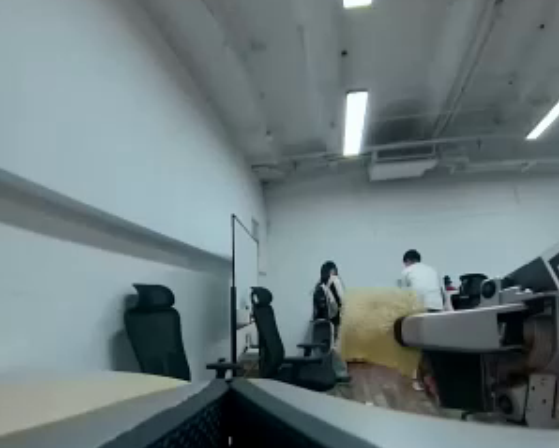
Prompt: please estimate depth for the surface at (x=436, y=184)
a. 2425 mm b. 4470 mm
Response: b.

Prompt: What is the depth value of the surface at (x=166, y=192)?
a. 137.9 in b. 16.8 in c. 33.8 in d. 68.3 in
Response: d.

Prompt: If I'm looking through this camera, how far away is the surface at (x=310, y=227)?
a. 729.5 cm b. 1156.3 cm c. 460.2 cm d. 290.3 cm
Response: c.

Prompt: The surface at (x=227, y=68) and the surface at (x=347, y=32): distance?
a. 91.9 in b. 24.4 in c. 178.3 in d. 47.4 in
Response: d.

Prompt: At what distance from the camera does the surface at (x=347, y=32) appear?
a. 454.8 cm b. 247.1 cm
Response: b.

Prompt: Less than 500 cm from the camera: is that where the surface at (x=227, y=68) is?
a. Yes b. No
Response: a.

